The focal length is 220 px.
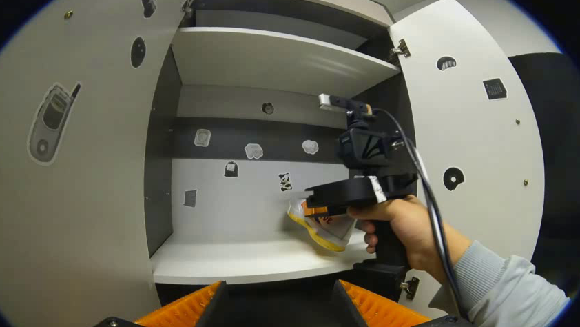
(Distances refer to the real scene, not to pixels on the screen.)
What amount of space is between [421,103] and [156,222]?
23.08 inches

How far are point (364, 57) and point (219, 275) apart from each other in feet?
1.79

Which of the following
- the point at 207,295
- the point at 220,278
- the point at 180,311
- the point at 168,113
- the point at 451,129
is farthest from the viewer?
the point at 168,113

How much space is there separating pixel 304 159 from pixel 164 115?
1.240 ft

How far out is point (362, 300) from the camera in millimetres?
104

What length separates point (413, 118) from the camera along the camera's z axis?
0.42 meters

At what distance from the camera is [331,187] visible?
256 mm

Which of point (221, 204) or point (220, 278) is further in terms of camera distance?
point (221, 204)

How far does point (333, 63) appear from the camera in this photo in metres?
0.46

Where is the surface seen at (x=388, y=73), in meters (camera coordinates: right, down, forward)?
(0.247, -0.264, 0.476)

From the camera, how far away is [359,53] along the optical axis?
42.4 cm

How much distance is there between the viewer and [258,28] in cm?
51.7

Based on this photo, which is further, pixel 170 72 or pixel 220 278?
pixel 170 72

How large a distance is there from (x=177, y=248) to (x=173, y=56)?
1.447ft

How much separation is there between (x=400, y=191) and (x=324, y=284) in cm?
43.4

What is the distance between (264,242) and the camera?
0.45 metres

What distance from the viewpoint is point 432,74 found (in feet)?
1.16

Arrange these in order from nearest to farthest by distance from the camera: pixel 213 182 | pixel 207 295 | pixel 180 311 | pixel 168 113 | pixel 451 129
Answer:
pixel 180 311 → pixel 207 295 → pixel 451 129 → pixel 168 113 → pixel 213 182

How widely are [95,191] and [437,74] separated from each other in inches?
21.76

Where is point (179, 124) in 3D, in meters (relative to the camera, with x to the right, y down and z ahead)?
(-0.275, -0.119, 0.500)

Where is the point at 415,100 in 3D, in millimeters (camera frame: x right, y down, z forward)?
(272, -163, 407)

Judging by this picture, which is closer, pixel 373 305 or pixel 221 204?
pixel 373 305

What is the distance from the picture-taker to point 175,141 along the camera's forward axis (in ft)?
1.62
